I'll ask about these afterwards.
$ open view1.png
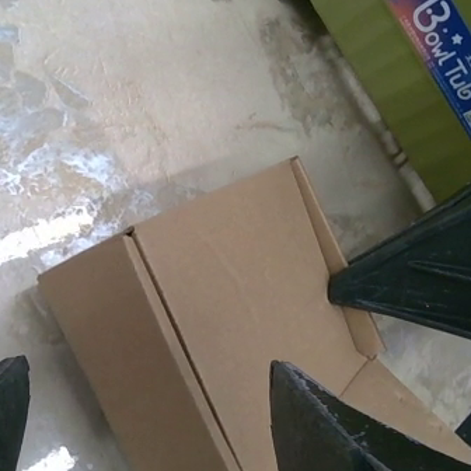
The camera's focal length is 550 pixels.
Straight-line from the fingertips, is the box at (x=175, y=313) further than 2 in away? No
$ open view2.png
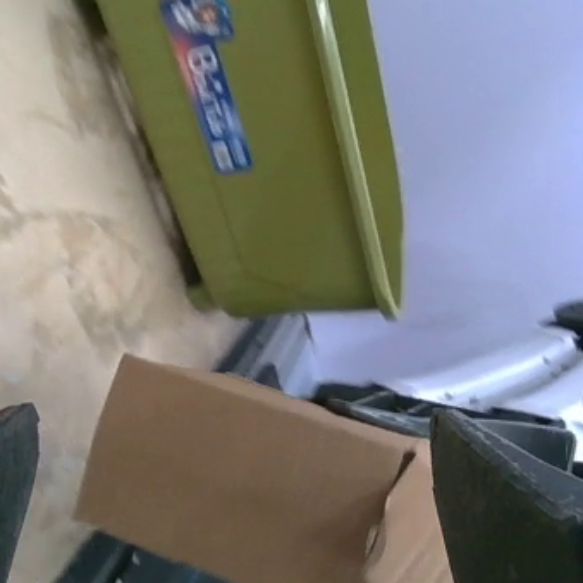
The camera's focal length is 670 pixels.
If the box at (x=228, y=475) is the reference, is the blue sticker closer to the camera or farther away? Farther
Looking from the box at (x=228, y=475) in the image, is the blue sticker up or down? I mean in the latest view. Up
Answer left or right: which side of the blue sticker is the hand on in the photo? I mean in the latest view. Right
